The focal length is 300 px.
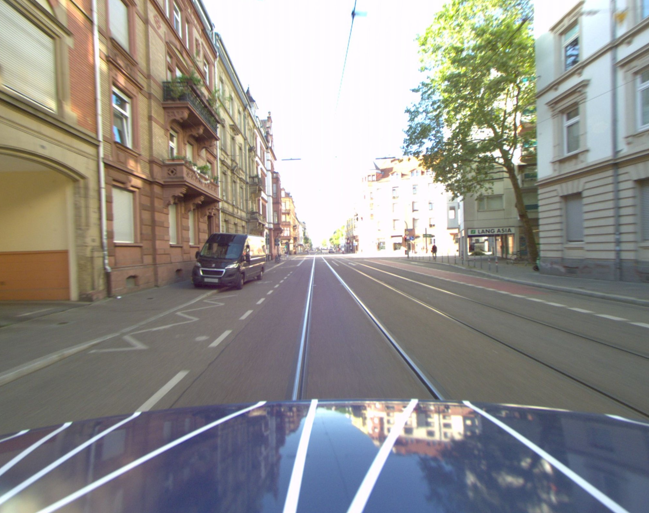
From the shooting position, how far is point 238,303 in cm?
974

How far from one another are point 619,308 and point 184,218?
16764 mm

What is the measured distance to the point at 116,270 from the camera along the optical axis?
1004cm

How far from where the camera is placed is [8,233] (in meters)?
8.81

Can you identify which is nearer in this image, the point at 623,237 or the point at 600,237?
the point at 623,237

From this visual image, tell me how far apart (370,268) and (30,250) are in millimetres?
19268

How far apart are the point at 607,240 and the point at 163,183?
58.3ft

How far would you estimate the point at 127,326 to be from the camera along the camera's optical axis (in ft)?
22.9

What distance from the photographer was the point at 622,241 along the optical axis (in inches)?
429

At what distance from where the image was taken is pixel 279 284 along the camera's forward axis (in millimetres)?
14279

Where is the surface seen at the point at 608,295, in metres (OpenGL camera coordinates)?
(8.40, -1.15, -9.09)

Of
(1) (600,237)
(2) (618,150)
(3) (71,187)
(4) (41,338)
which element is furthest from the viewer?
(1) (600,237)

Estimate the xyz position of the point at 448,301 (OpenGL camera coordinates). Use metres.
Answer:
(3.63, -1.33, -8.90)

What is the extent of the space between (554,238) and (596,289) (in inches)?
174

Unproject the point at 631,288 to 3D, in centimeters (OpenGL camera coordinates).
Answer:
(1010, -103, -1011)

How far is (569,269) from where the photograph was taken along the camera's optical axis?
42.8 feet

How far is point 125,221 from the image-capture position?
1104cm

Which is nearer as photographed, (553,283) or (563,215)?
(553,283)

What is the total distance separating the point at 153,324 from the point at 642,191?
15.9 metres

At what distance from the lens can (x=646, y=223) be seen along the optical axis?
1038cm

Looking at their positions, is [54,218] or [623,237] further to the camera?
[623,237]

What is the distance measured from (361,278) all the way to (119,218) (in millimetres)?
11082

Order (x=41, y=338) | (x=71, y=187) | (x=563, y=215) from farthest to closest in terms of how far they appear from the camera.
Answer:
(x=563, y=215) → (x=71, y=187) → (x=41, y=338)
